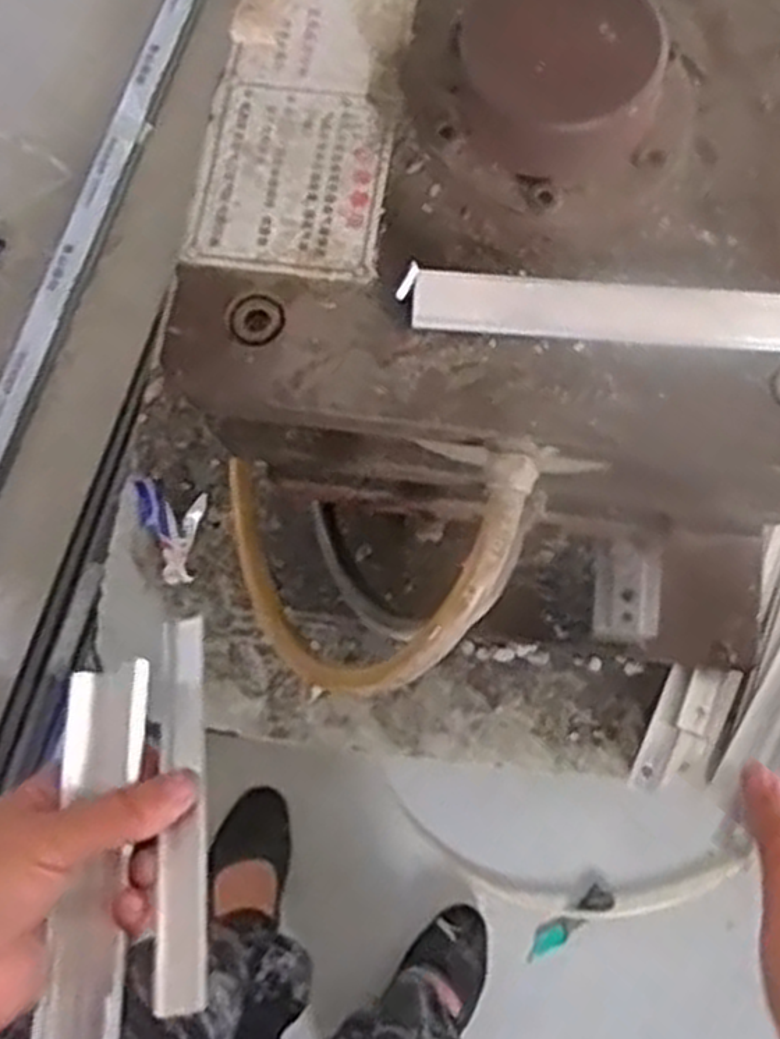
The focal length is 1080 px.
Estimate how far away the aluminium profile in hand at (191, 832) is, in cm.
46.6
